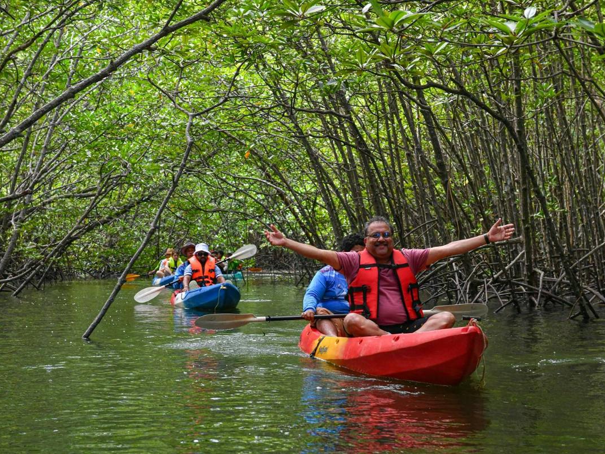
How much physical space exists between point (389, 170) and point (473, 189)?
56.4 inches

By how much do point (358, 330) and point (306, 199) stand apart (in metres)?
8.18

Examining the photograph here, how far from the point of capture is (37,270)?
13.5 m

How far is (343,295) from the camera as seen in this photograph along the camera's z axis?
722 cm

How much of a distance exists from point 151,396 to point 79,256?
14.0m

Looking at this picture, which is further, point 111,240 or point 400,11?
point 111,240

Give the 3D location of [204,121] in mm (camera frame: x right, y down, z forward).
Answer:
(-1267, -1359, 10158)

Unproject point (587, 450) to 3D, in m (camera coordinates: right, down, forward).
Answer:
(1.26, 0.99, 3.50)

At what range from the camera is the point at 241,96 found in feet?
29.5

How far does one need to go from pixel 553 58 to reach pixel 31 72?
6181mm

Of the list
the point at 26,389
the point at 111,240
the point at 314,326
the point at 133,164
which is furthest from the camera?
the point at 111,240

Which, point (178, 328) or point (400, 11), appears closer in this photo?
point (400, 11)

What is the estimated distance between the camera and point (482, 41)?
5.04 meters

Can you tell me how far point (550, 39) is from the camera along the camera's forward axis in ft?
13.7

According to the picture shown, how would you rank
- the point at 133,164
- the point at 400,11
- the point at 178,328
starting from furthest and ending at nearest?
the point at 133,164
the point at 178,328
the point at 400,11

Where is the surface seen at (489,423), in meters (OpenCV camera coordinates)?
(0.96, 1.01, 4.07)

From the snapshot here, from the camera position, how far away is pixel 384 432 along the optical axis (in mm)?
3852

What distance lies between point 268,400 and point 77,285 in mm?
14939

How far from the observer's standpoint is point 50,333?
8190 mm

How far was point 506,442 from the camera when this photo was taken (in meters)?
3.65

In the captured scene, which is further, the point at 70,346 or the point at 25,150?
the point at 25,150

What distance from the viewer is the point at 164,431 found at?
3899 mm

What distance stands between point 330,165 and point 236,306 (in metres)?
2.65
